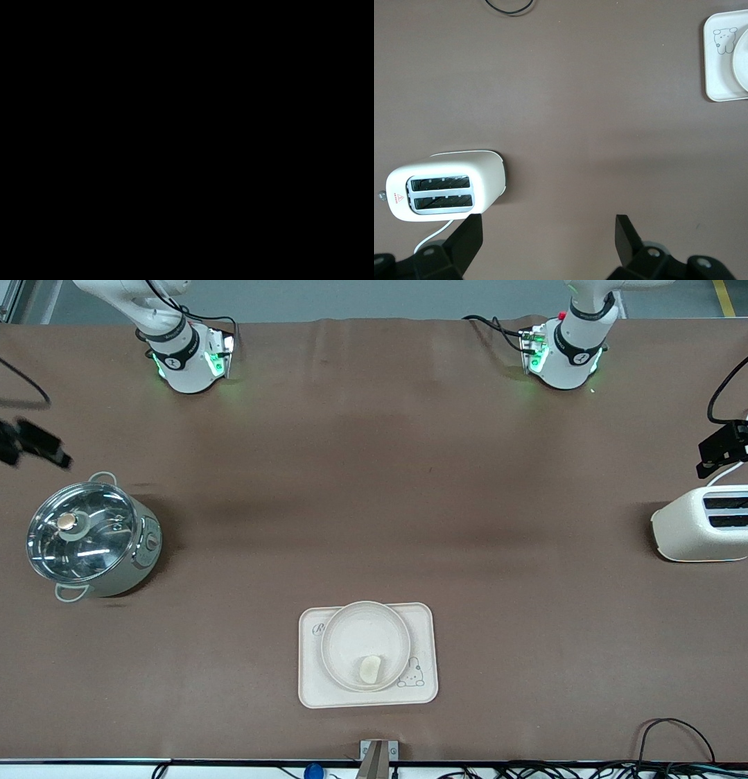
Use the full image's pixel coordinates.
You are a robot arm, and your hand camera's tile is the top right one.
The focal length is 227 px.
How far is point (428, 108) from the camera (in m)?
0.62
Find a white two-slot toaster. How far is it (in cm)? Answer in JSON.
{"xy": [447, 186], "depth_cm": 51.1}
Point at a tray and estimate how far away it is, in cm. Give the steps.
Position in the image: (718, 70)
Edge pixels: (725, 12), (725, 100)
Size in pixels = 100 - 12 = 88 px
True size: about 22.1 cm
Distance from the camera = focal length * true size / size in pixels = 227 * 22.1 / 88 = 57.0 cm
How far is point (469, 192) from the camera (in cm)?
48.9
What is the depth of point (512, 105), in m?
0.61
